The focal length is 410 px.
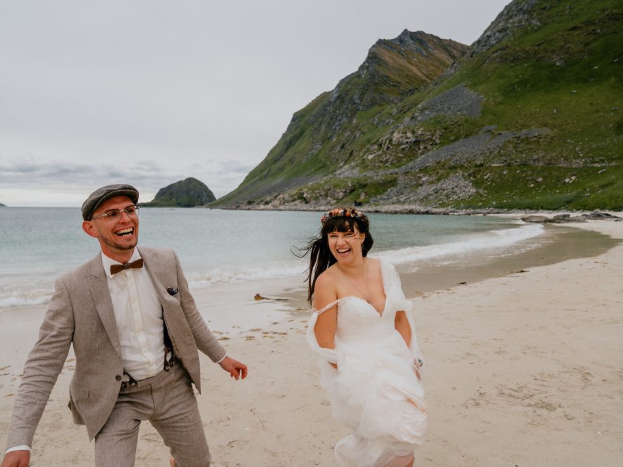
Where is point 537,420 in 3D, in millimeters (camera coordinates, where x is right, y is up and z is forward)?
(2485, -2050, 4473)

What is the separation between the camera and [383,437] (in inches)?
109

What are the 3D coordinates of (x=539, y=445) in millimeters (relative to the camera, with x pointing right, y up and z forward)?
(2239, -2085, 4006)

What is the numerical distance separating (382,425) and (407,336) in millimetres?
857

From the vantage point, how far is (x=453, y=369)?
601 centimetres

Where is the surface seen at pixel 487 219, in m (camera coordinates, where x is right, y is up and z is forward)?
(25.25, 1.94, 58.39)

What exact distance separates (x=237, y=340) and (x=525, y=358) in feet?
16.6

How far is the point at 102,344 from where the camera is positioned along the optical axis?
8.87 feet

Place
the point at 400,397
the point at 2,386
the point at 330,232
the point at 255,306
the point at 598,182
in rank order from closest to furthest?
1. the point at 400,397
2. the point at 330,232
3. the point at 2,386
4. the point at 255,306
5. the point at 598,182

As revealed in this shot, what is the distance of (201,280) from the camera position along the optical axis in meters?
16.7

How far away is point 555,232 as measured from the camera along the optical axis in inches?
1303

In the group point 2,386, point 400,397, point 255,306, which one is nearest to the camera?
point 400,397

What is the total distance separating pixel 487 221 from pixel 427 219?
11.3 meters

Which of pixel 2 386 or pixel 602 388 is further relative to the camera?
pixel 2 386

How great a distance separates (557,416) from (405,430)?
2889 mm

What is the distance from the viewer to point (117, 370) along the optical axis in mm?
2738

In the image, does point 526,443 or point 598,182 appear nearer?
point 526,443

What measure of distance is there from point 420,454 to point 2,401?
216 inches

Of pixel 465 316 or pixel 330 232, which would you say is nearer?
pixel 330 232

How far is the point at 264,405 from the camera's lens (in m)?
5.19

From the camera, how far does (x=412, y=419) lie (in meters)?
2.72

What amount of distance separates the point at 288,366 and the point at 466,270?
1210cm

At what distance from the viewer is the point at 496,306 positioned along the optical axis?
9740mm
